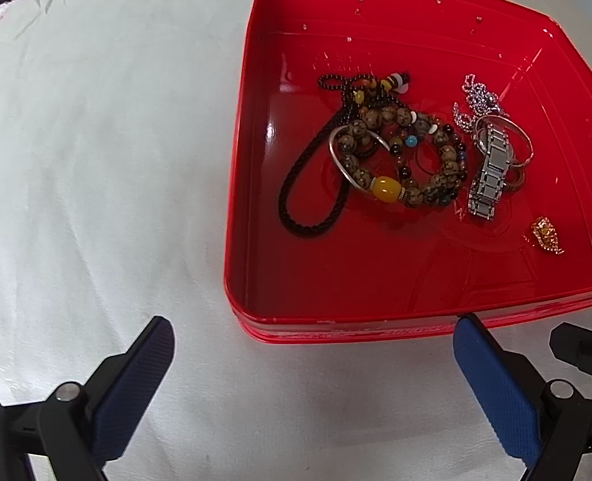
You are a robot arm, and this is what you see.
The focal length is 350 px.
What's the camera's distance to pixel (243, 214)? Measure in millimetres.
Approx. 138 mm
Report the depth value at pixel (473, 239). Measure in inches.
Approx. 7.4 in
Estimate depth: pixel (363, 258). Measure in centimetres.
Approx. 18.1 cm
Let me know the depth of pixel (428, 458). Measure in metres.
Approx. 0.142 m
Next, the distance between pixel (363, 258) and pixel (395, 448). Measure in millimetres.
Approx. 101 mm
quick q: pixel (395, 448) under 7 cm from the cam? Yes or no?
No
